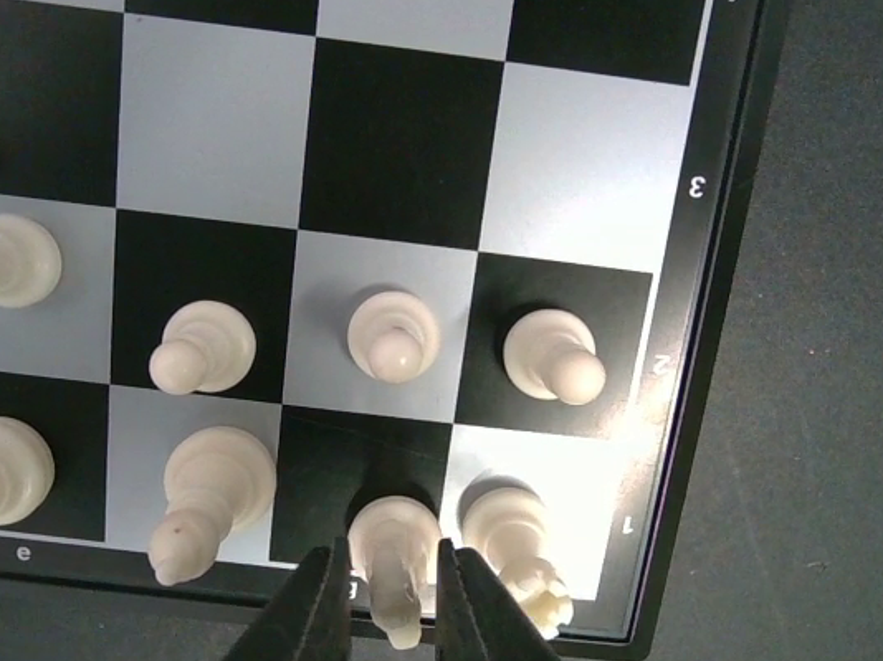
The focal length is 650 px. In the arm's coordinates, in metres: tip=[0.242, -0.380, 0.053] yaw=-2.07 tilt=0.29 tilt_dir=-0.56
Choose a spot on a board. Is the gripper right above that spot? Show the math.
Board: at (496, 137)
Where the gripper would land: (396, 570)
Error right in the image ≈ 0.017 m
Error up in the image ≈ 0.066 m
Image right, in the arm's axes = (cos(yaw), sin(yaw)) = (cos(-2.07), sin(-2.07)) = (-0.479, -0.878)
Image up, in the arm's axes = (-sin(yaw), cos(yaw)) = (0.878, -0.479)
Move = error right × image right + error up × image up = 0.017 × (-0.479, -0.878) + 0.066 × (0.878, -0.479) = (0.050, -0.047) m
Target = tip + move = (0.242, -0.380) + (0.050, -0.047) = (0.292, -0.427) m
Length of the move = √(0.050² + (-0.047)²) = 0.069 m
Lined up (within 0.02 m)? 0.069 ≥ 0.02, so no
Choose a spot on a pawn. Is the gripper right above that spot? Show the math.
Pawn: at (9, 260)
Where the gripper would land: (396, 570)
Error right in the image ≈ -0.062 m
Error up in the image ≈ 0.046 m
Image right, in the arm's axes = (cos(yaw), sin(yaw)) = (cos(-2.07), sin(-2.07)) = (-0.479, -0.878)
Image up, in the arm's axes = (-sin(yaw), cos(yaw)) = (0.878, -0.479)
Move = error right × image right + error up × image up = -0.062 × (-0.479, -0.878) + 0.046 × (0.878, -0.479) = (0.070, 0.032) m
Target = tip + move = (0.242, -0.380) + (0.070, 0.032) = (0.312, -0.348) m
Length of the move = √(0.070² + 0.032²) = 0.077 m
Lined up (within 0.02 m)? 0.077 ≥ 0.02, so no
